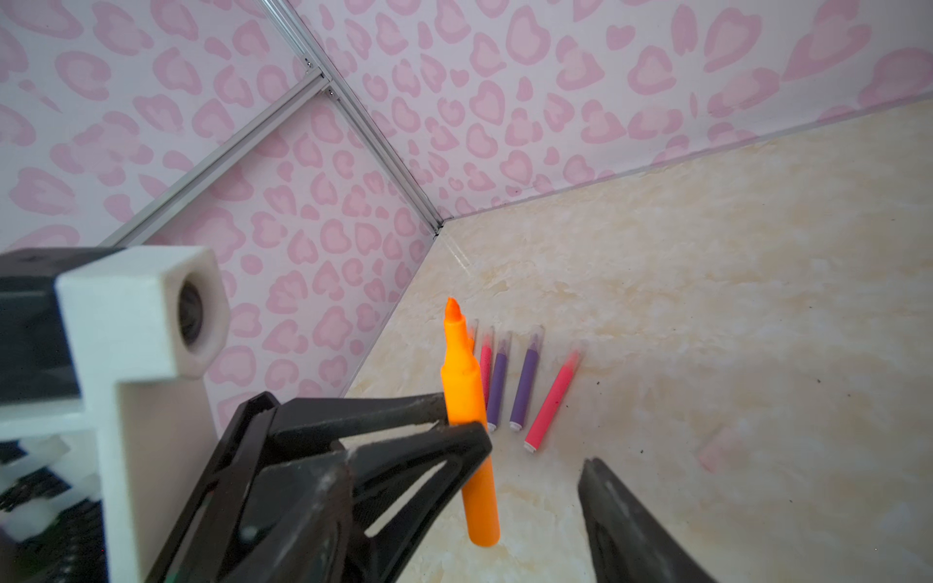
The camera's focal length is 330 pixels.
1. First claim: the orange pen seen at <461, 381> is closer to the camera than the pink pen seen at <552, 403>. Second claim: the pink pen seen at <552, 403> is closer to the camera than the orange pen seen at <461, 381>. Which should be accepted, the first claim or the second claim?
the first claim
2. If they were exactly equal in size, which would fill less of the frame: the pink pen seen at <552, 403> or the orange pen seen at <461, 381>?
the pink pen
